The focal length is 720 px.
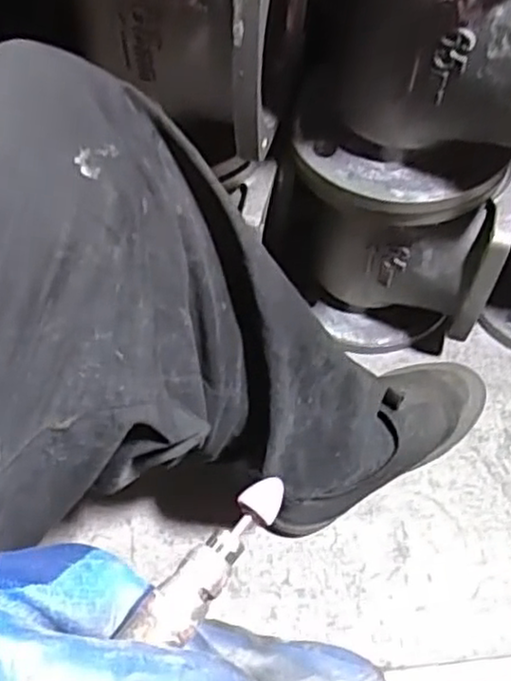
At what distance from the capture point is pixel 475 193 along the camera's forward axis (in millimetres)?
557

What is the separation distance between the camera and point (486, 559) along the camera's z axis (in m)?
0.607

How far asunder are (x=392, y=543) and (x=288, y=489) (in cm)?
17.2

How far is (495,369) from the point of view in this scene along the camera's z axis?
0.705m

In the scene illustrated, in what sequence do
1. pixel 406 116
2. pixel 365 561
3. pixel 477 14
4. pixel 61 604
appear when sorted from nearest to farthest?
pixel 61 604
pixel 477 14
pixel 406 116
pixel 365 561

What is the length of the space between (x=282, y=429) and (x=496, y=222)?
0.255 metres

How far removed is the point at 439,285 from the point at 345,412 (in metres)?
0.207

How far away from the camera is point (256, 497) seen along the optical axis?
0.647 feet

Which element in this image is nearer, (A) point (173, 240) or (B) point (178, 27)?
(A) point (173, 240)

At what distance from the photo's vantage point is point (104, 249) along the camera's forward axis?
0.276 m

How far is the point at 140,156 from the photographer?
0.285 m

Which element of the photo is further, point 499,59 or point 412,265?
point 412,265

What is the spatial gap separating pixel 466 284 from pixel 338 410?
8.46 inches

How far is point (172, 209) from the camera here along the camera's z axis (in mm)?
295

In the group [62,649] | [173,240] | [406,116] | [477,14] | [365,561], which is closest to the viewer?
[62,649]

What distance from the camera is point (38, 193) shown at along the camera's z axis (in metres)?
0.257

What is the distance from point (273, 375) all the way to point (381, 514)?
282 mm

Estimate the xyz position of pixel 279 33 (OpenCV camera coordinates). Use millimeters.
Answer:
(17, -234, 586)

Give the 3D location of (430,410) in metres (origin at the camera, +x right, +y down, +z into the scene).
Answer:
(0.148, 0.061, 0.613)

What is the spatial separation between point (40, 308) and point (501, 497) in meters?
0.500

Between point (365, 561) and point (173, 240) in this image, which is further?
point (365, 561)

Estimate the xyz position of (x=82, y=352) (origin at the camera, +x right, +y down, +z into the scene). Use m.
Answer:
(-0.070, 0.005, 0.287)

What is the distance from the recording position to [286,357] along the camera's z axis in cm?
39.9
